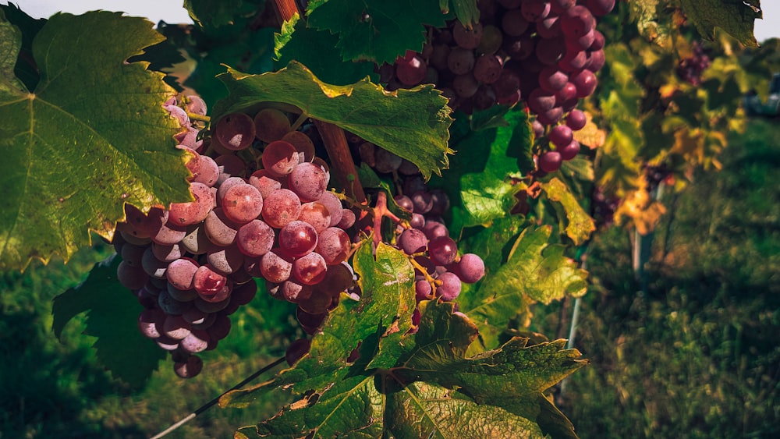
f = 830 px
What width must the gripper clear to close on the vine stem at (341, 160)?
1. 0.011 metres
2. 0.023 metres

1. 0.011 metres

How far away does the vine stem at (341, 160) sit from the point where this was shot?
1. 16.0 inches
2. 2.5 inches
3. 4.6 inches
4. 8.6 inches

1. 16.0 inches

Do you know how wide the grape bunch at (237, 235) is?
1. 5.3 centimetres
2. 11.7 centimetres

2. 11.7 centimetres

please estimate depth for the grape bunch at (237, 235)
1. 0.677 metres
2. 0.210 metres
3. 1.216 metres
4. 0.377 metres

4. 0.377 metres

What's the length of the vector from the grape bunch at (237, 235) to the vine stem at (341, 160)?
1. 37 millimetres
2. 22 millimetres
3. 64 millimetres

3. 64 millimetres

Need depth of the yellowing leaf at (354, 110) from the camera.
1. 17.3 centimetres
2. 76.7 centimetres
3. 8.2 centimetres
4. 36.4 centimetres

4. 36.4 centimetres

